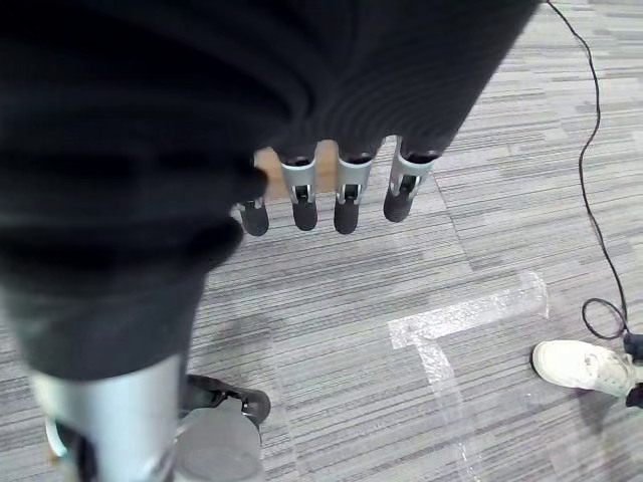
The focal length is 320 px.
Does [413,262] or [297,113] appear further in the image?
[413,262]

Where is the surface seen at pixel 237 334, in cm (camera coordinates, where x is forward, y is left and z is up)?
(60.8, 13.5, -15.0)

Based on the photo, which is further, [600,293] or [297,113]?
[600,293]

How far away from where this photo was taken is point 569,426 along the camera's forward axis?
2.196 feet

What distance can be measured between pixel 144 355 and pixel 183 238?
3.0 cm

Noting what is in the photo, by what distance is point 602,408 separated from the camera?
693 mm

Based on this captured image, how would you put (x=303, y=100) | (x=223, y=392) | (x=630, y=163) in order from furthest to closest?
(x=630, y=163), (x=223, y=392), (x=303, y=100)

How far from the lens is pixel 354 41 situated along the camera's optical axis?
0.177 ft

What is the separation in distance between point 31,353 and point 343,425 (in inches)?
24.59

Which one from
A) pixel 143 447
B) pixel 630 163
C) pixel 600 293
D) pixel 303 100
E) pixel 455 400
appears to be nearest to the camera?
pixel 303 100

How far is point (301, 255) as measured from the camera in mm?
674

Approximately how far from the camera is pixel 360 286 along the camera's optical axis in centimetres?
67.6

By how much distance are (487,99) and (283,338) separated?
0.880 meters

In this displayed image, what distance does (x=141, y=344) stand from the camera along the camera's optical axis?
0.228 ft

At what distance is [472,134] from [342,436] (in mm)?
816

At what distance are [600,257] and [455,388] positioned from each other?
1.810 ft

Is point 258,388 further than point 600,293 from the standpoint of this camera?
No

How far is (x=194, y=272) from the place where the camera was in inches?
2.78

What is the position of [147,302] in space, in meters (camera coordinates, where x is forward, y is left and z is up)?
(0.066, 0.033, -0.009)

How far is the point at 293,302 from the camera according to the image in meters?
0.644

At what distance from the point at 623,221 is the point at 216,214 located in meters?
1.215

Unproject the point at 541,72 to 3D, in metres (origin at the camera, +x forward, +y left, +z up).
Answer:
(0.979, -0.730, 0.580)

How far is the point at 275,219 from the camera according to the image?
27.05 inches
